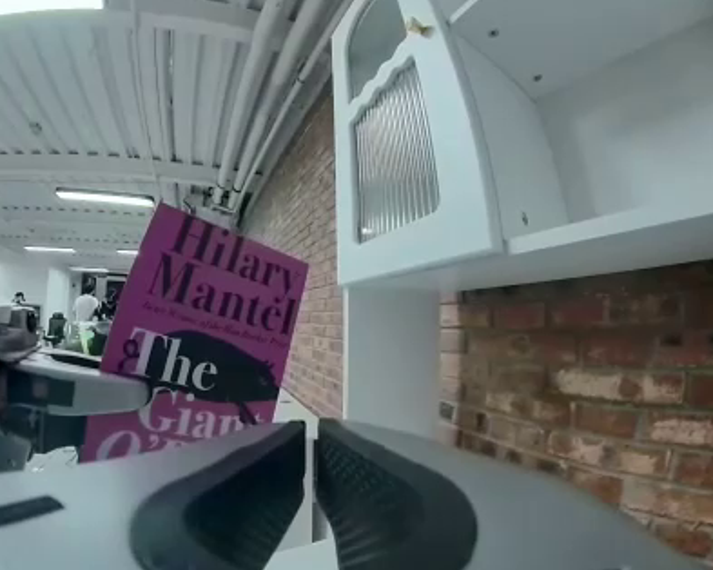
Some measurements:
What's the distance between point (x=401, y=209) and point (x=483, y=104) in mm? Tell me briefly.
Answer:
About 164 mm.
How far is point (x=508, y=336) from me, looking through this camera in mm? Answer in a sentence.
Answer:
I'd estimate 533 mm.
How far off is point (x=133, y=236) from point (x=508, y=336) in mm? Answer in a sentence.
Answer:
That's roughly 5189 mm.
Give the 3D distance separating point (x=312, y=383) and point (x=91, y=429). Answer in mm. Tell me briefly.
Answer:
Looks like 1217 mm.
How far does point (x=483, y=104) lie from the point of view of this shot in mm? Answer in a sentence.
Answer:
It's roughly 281 mm from the lens.
